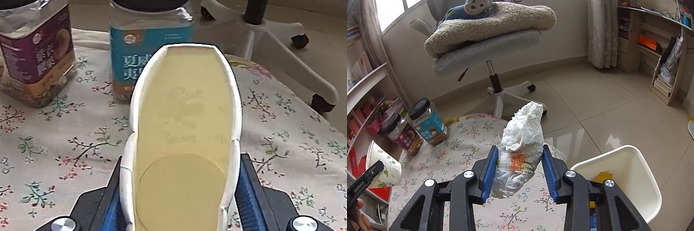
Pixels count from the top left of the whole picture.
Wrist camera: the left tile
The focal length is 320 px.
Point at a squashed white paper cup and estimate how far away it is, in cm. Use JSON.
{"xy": [183, 158], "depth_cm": 10.9}
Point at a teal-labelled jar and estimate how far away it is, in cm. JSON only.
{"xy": [146, 24], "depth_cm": 32.8}
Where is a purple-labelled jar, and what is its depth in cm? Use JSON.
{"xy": [32, 39], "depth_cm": 31.7}
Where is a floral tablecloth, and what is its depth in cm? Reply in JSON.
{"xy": [9, 184], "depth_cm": 29.7}
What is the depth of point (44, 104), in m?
0.38
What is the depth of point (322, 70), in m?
0.98
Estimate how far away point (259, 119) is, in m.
0.41
